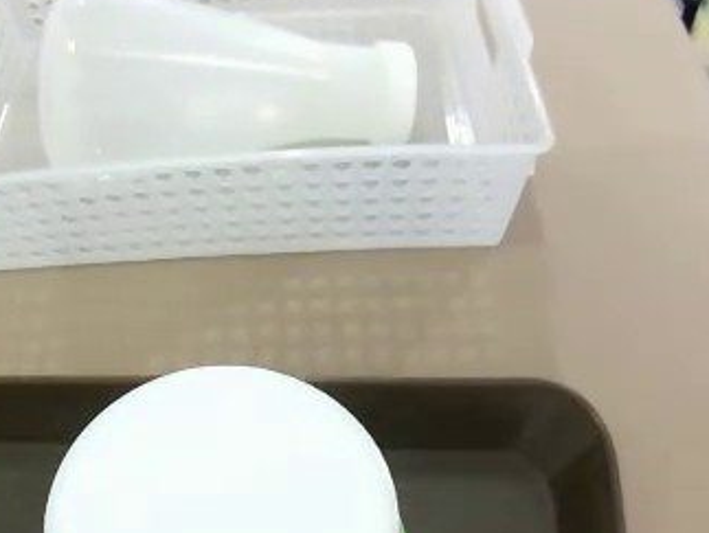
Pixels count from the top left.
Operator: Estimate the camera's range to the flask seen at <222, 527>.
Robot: Approximately 0.106 meters
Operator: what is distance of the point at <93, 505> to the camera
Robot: Approximately 0.106 meters
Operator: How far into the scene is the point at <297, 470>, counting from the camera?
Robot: Approximately 0.113 meters
